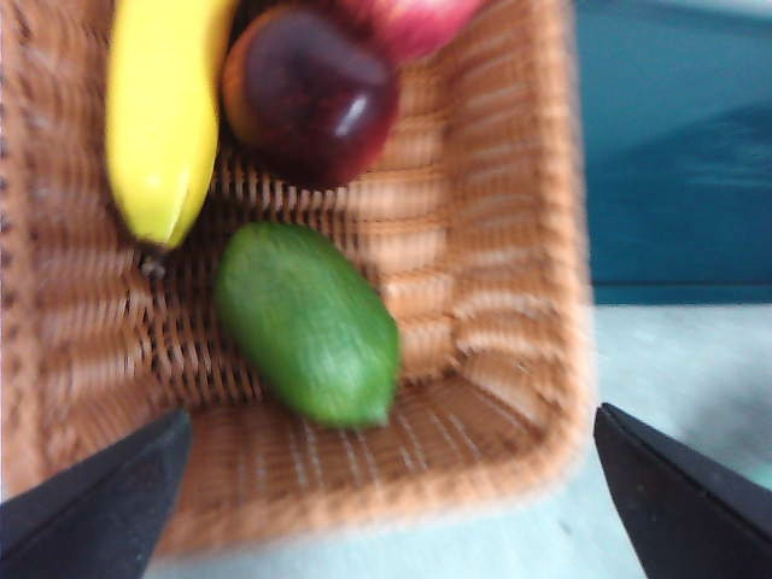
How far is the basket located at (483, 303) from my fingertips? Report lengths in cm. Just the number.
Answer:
12.3
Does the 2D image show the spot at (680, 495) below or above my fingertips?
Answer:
below
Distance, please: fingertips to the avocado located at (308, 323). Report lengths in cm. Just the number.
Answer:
7.9
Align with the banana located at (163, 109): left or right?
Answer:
left
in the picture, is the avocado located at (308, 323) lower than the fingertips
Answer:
no
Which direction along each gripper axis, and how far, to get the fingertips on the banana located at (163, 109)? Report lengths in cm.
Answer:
left 8.2, up 6.3 and forward 9.7
